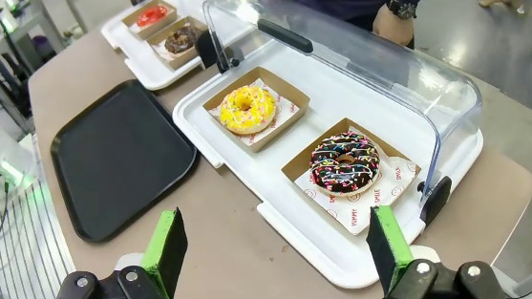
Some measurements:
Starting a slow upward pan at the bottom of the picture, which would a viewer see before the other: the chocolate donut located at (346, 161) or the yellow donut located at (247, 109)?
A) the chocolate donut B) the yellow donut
A
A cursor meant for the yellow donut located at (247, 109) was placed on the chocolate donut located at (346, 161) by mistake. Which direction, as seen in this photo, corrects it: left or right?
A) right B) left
B
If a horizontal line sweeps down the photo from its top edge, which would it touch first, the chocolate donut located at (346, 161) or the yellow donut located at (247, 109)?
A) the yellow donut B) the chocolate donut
A
